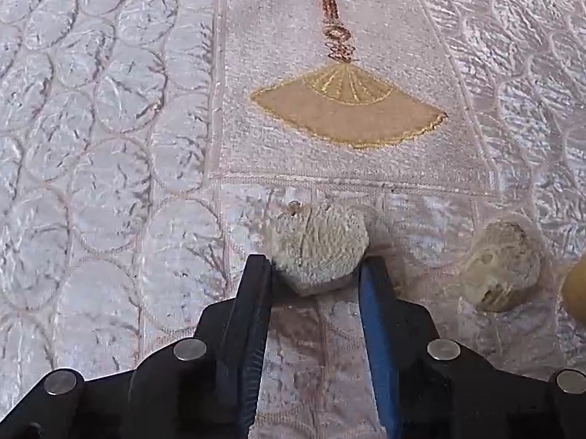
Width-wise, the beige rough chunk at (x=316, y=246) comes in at 2.7 centimetres.
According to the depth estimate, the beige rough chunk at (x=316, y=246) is 11.7 centimetres from the camera.
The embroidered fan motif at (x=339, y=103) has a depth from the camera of 16.8 centimetres.
